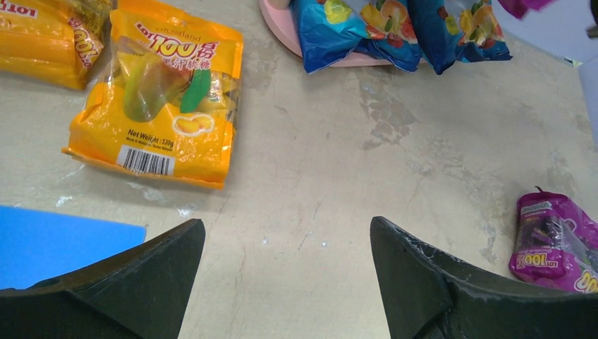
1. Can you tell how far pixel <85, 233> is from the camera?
0.270 metres.
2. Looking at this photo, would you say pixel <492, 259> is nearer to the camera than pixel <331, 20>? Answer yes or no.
No.
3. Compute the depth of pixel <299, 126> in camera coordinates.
0.382 metres.
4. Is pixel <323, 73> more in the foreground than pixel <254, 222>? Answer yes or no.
No.
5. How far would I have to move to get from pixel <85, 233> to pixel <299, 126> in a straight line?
0.248 metres.
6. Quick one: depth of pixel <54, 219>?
0.264 metres.
